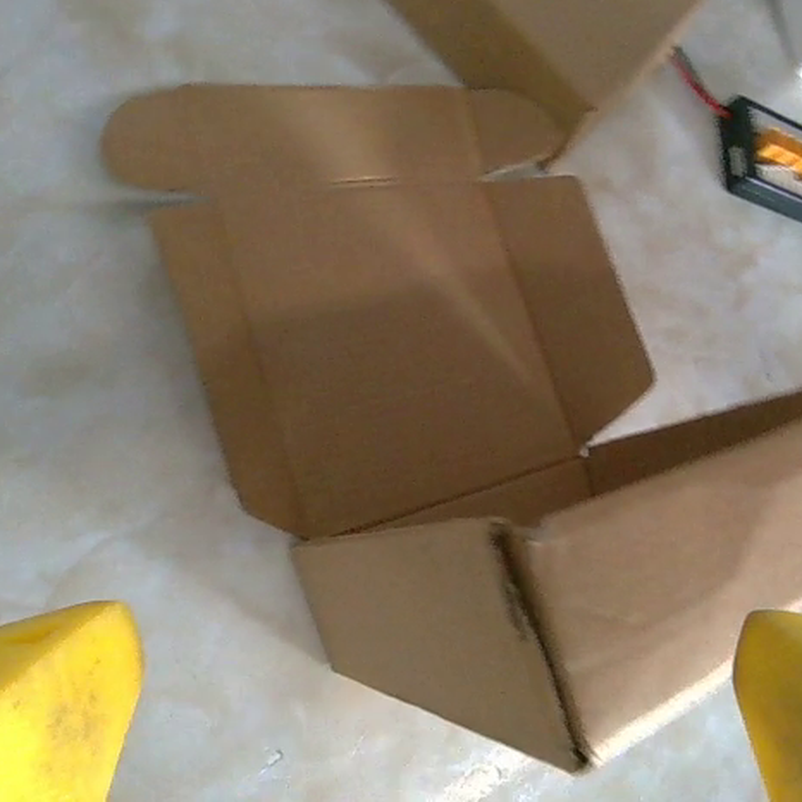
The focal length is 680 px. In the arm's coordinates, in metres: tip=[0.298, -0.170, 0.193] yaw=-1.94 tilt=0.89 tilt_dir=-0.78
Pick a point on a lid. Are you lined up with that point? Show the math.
Lid: at (394, 338)
Spot straight below the gripper: (218, 635)
Offset right in the picture ≈ 0.064 m
Offset up in the picture ≈ 0.128 m
Picture right, in the arm's axes = (cos(yaw), sin(yaw)) = (cos(-1.94), sin(-1.94)) = (-0.361, -0.933)
Picture up, in the arm's axes = (-sin(yaw), cos(yaw)) = (0.933, -0.361)
Move = offset right × picture right + offset up × picture up = 0.064 × (-0.361, -0.933) + 0.128 × (0.933, -0.361) = (0.096, -0.106) m
New position = tip + move = (0.298, -0.170) + (0.096, -0.106) = (0.394, -0.276) m
Length of the move = √(0.096² + (-0.106)²) = 0.143 m
Lined up (within 0.02 m)? 0.143 ≥ 0.02, so no
